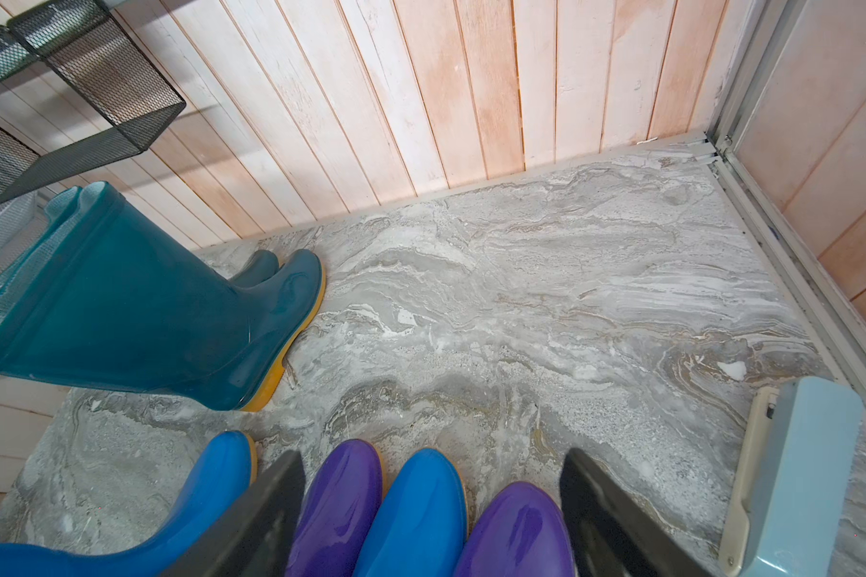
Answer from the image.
If the gripper moved a little to the right in this view, would it get closer to the teal boot @ x=114, y=313?

No.

From the camera's view, which side of the gripper, left or right, is opposite the side the purple rubber boot @ x=345, y=491 is on?

Right.

If the teal boot @ x=114, y=313 slid into the purple rubber boot @ x=345, y=491, which way would the purple rubber boot @ x=345, y=491 get knocked from the camera's view, left or right?

Right.

